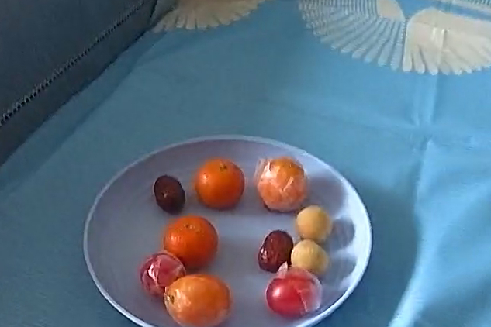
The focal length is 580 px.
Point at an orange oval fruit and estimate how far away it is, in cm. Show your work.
Pixel: (191, 239)
Endpoints: (170, 222), (213, 257)
Apparent span = sqrt((213 - 170)^2 + (257 - 222)^2) = 55 px
Actual span ≈ 3.6 cm
Depth = focal length * actual span / apparent span = 580 * 3.6 / 55 = 38.0 cm
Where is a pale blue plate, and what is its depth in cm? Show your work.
Pixel: (127, 225)
Endpoints: (84, 242), (371, 242)
Apparent span = 371 - 84 = 287 px
Actual span ≈ 18.8 cm
Depth = focal length * actual span / apparent span = 580 * 18.8 / 287 = 38.0 cm
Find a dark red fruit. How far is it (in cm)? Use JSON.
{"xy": [170, 197], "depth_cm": 40.4}
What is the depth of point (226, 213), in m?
0.415
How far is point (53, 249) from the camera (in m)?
0.376
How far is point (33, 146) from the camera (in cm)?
45.2
